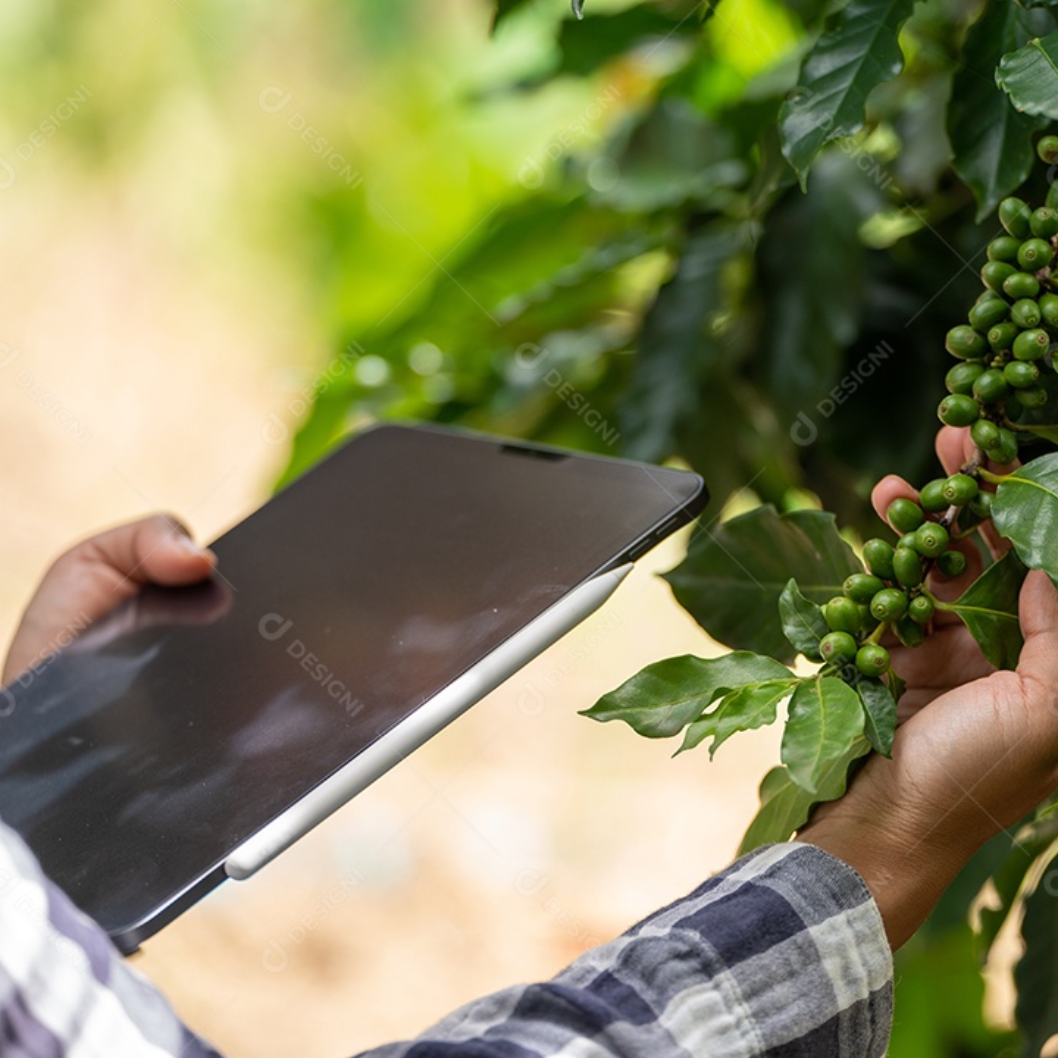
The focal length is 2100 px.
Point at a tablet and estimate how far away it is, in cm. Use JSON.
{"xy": [301, 661], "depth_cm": 73.6}
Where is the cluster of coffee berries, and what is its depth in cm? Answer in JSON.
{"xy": [1007, 331], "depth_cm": 63.6}
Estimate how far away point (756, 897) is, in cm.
59.8
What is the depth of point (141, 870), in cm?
64.7
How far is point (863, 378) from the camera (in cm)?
91.4
